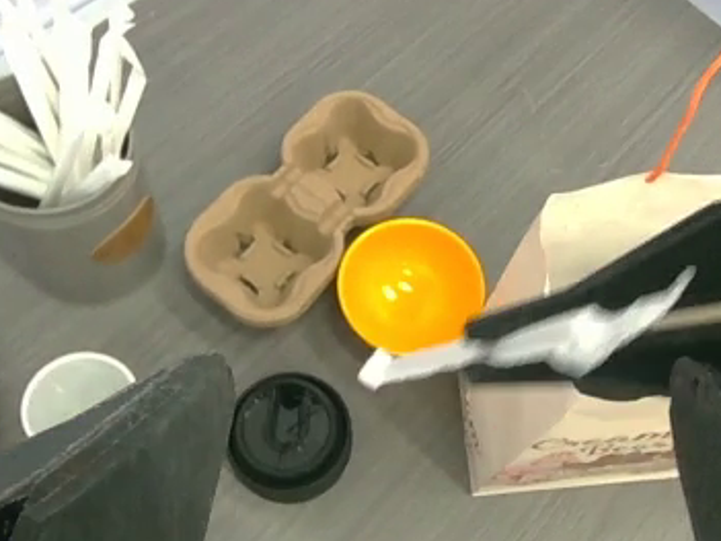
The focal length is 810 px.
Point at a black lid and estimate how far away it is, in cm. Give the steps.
Pixel: (288, 449)
Opposite edges: (280, 499), (303, 374)
Span in the image = sqrt((303 - 280)^2 + (499 - 374)^2) = 127 px
Actual span ≈ 8.7 cm
Depth = focal length * actual span / span in the image = 810 * 8.7 / 127 = 55.5 cm
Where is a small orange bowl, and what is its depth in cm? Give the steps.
Pixel: (411, 284)
Opposite edges: (337, 285), (483, 285)
Span in the image = 483 - 337 = 146 px
Actual span ≈ 11.2 cm
Depth = focal length * actual span / span in the image = 810 * 11.2 / 146 = 62.1 cm
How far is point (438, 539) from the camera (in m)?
0.596
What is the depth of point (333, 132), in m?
0.677
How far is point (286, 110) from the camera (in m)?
0.717
